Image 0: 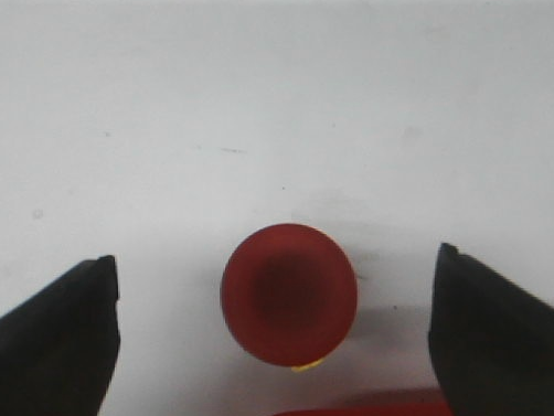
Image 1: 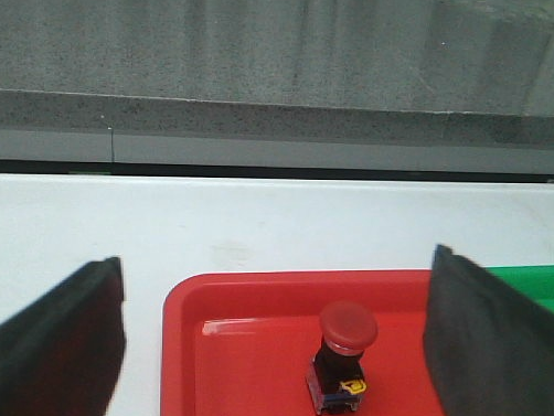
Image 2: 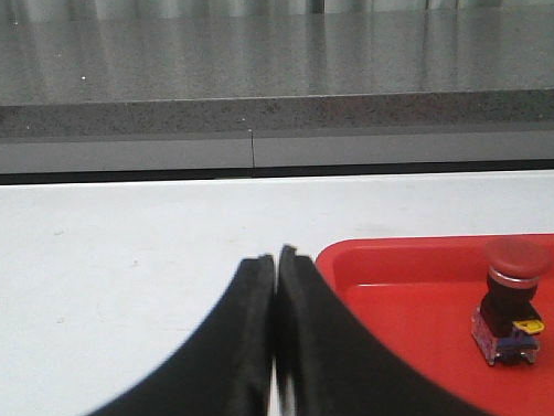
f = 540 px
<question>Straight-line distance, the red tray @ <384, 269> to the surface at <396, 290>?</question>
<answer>It's about 1.8 centimeters.</answer>
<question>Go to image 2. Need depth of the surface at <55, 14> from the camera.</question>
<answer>111.2 centimeters.</answer>
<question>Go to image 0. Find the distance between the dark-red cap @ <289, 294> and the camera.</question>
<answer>It's roughly 14.6 centimeters from the lens.</answer>
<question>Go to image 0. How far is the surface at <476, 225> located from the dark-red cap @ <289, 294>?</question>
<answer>Best guess: 11.6 centimeters.</answer>
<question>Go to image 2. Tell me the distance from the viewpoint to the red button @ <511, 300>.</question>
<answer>Around 34.2 centimeters.</answer>
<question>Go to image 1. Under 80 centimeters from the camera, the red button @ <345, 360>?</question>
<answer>yep</answer>
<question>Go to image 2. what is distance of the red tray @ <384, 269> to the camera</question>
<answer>Somewhere near 43.9 centimeters.</answer>
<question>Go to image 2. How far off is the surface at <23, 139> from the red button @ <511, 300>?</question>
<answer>Roughly 52.3 centimeters in a straight line.</answer>
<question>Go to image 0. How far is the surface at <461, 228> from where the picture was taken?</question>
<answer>Roughly 22.8 centimeters from the viewpoint.</answer>
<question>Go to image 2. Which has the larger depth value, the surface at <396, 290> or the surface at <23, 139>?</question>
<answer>Looks like the surface at <23, 139>.</answer>
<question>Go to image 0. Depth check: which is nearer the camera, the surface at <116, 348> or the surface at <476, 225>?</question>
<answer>It looks like the surface at <116, 348> is nearer.</answer>
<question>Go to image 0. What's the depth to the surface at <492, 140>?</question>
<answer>Around 23.6 centimeters.</answer>
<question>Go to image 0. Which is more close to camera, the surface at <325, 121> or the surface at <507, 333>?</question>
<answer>The surface at <507, 333> sits closer.</answer>
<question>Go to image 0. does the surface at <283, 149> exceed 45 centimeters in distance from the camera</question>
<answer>nope</answer>
